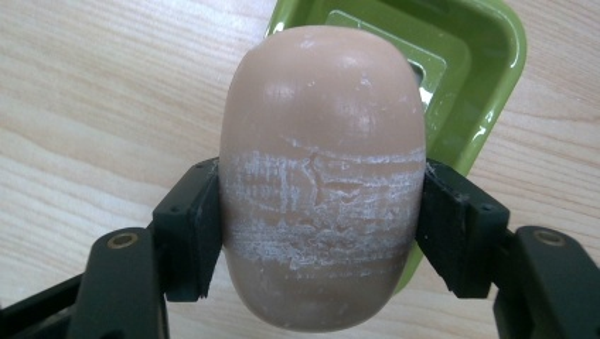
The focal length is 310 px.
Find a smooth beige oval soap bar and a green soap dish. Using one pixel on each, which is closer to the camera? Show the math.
Smooth beige oval soap bar: pixel (321, 163), depth: about 6.6 cm
Green soap dish: pixel (457, 37), depth: about 12.2 cm
Depths: 6.6 < 12.2
Closer to the camera: smooth beige oval soap bar
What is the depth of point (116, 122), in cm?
14.9
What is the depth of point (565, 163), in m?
0.157
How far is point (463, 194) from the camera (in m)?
0.073
